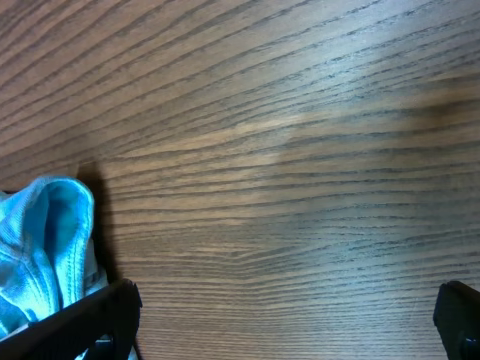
Which way should the end effector shift to line up with the blue cloth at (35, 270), left or right?
Left
What advance is still needed to bring the fingertips level with the blue cloth? [centimeters]
About 7.2 cm
